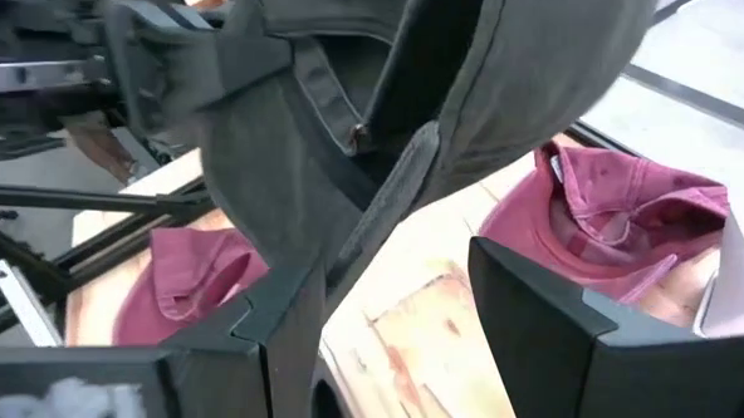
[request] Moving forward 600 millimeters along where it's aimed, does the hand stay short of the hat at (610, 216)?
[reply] No.
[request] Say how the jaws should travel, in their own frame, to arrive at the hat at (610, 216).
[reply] Move 25.7 centimeters to the right, 12.7 centimeters down and 31.0 centimeters forward.
